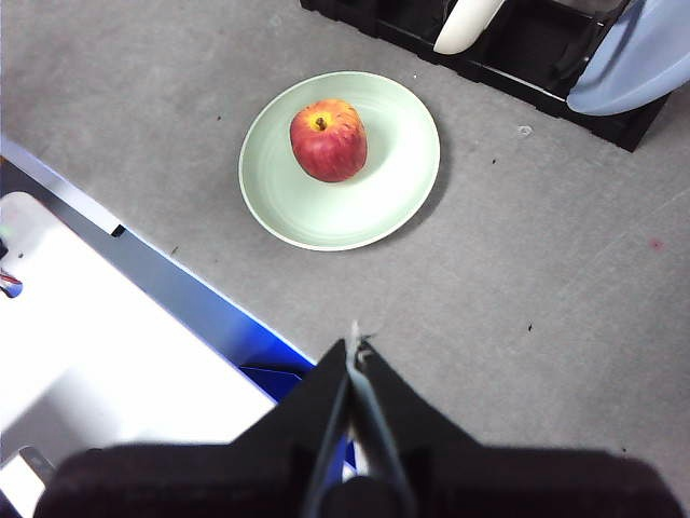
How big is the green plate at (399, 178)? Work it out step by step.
Real span ≈ 19.7 cm
Edges: (238, 161), (439, 161)
Span in pixels = 439 − 238 = 201 px
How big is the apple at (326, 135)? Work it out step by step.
Real span ≈ 7.4 cm
Edges: (313, 104), (345, 179)
Span in pixels = √((345 − 313)² + (179 − 104)²) = 82 px
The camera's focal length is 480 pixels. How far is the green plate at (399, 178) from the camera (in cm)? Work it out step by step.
Depth = focal length × real span / span in pixels = 480 × 19.7 / 201 = 47.0 cm
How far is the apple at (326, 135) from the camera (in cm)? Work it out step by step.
Depth = focal length × real span / span in pixels = 480 × 7.4 / 82 = 43.3 cm
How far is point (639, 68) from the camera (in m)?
0.423
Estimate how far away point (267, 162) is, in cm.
49.6
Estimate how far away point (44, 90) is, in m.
0.591
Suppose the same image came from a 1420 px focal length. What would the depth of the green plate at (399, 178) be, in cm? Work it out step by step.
Depth = focal length × real span / span in pixels = 1420 × 19.7 / 201 = 139.2 cm
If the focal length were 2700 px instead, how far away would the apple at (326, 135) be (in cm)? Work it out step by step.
Depth = focal length × real span / span in pixels = 2700 × 7.4 / 82 = 243.7 cm
